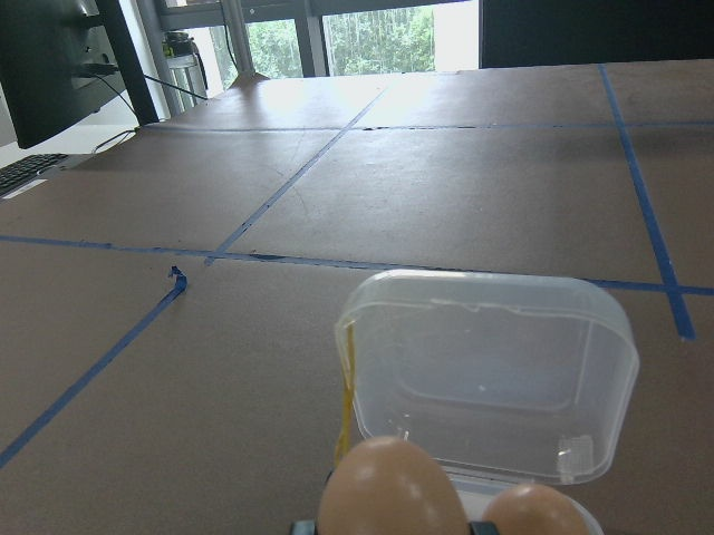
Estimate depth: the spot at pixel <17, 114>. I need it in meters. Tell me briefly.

The spot at pixel <17, 114> lies at roughly 0.789 meters from the camera.

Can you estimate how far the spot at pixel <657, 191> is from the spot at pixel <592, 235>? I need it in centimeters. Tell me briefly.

Going straight from the spot at pixel <592, 235> to the spot at pixel <657, 191> covers 12.3 centimeters.

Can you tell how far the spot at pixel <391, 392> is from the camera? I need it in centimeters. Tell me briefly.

Relative to the camera, the spot at pixel <391, 392> sits at a depth of 24.6 centimeters.

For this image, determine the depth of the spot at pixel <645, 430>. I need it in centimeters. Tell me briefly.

In this image, the depth of the spot at pixel <645, 430> is roughly 28.7 centimeters.

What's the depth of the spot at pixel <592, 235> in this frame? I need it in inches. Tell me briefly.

Seen from the camera, the spot at pixel <592, 235> lies at a depth of 18.6 inches.

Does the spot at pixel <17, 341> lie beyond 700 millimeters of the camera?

no

